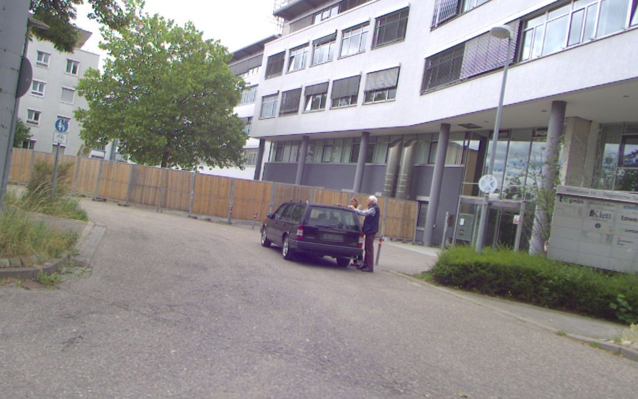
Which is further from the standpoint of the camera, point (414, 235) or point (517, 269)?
point (414, 235)

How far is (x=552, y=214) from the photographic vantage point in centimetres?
1199

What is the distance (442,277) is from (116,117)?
93.5ft

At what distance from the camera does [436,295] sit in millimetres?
10252

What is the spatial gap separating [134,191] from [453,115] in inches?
655

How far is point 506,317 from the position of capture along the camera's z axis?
29.8 ft

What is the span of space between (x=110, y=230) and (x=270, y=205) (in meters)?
12.5

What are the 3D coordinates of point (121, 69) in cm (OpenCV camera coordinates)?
(-1391, -879, 3550)

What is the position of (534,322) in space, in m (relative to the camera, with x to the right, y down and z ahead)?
(3.51, 1.94, 8.77)

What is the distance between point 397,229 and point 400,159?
19.7 ft

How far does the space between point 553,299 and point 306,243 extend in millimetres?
5305

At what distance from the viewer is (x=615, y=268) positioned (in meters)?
11.1

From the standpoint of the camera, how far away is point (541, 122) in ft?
80.0

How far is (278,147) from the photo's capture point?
4646 cm

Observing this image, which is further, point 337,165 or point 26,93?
point 337,165

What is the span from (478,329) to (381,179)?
2665 cm

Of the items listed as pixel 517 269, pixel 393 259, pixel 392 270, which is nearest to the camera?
pixel 517 269

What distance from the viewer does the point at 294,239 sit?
12313 mm

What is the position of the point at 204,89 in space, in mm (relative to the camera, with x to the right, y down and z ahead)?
(-8140, -7467, 36129)

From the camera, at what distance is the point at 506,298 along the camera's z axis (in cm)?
1163

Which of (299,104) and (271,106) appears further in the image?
(271,106)

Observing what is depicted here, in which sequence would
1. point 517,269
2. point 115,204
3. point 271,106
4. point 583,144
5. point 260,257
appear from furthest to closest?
1. point 271,106
2. point 115,204
3. point 583,144
4. point 260,257
5. point 517,269

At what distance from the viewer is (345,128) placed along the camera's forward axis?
35.2 meters
